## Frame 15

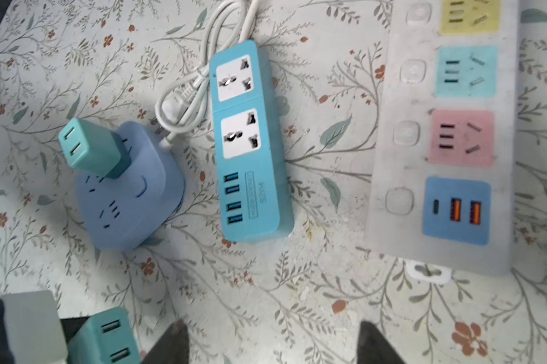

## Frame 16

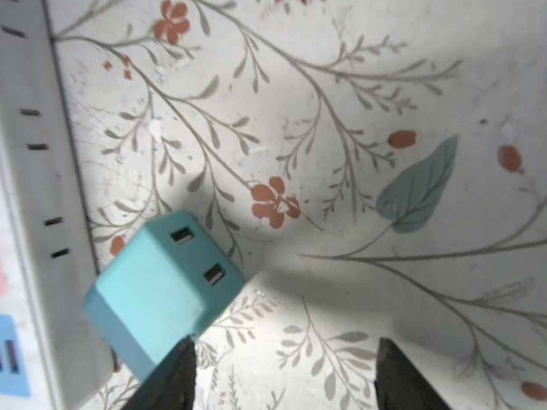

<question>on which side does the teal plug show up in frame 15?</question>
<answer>left</answer>
